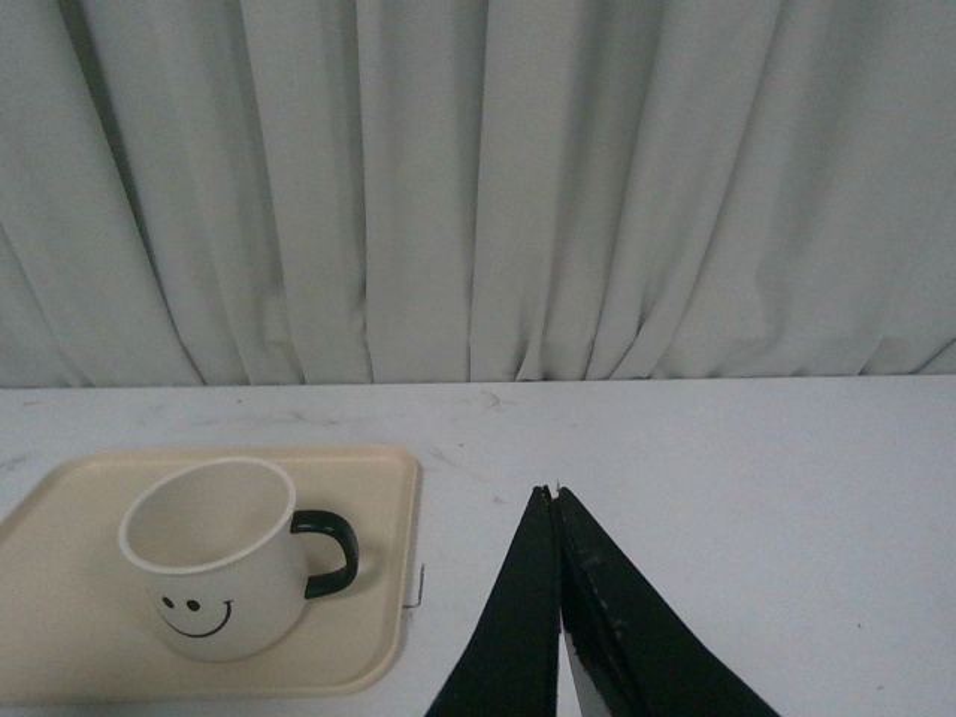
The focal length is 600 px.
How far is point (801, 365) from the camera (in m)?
0.612
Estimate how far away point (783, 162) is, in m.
0.482
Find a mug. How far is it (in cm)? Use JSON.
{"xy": [214, 544], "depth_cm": 39.1}
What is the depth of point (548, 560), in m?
0.078
